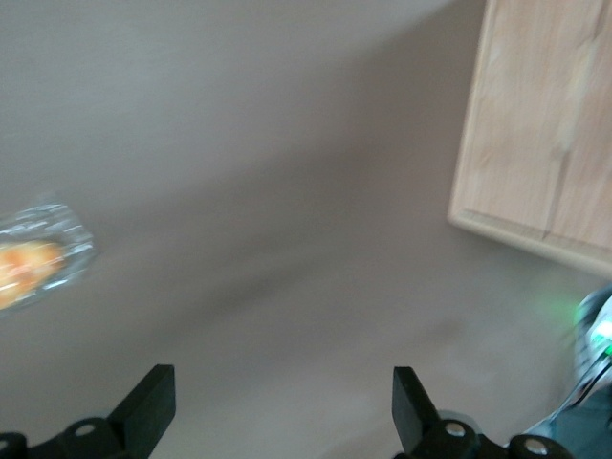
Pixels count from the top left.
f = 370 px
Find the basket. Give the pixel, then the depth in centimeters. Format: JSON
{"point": null, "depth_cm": null}
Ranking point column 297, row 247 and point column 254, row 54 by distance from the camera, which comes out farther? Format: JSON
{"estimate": "point column 297, row 247"}
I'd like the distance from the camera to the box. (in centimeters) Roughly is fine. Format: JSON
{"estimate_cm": 44}
